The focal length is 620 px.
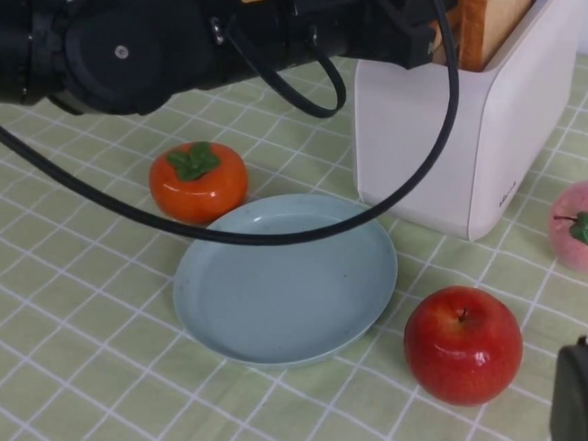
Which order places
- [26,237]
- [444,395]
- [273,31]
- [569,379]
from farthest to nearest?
[26,237] > [444,395] > [273,31] > [569,379]

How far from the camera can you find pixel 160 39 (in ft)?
1.010

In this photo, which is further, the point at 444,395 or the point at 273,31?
the point at 444,395

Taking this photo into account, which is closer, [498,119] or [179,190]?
[498,119]

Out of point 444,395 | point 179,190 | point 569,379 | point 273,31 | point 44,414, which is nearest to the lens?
point 569,379

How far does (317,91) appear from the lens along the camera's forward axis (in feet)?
2.413

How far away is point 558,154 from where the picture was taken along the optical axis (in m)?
0.601

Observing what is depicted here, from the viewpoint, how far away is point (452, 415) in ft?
1.399

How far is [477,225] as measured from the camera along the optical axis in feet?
1.609

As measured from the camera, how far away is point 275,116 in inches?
28.28

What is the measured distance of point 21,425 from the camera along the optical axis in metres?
0.483

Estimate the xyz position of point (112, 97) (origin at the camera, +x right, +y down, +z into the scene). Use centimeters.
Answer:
(-8.4, -5.7, 30.3)

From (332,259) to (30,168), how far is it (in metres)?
0.379

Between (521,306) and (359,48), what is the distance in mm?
252

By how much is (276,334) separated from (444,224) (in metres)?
0.165

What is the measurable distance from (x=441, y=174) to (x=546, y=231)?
0.140 m

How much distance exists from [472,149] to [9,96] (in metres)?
0.286

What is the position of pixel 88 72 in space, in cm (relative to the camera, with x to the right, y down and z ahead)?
(-9.2, -6.6, 29.5)

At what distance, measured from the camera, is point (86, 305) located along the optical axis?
1.838 feet

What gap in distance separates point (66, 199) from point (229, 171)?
19.6cm

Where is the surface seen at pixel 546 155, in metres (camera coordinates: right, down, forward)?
(0.252, -0.066, 0.603)

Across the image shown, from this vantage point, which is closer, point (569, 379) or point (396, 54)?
point (569, 379)

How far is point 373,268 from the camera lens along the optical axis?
526mm
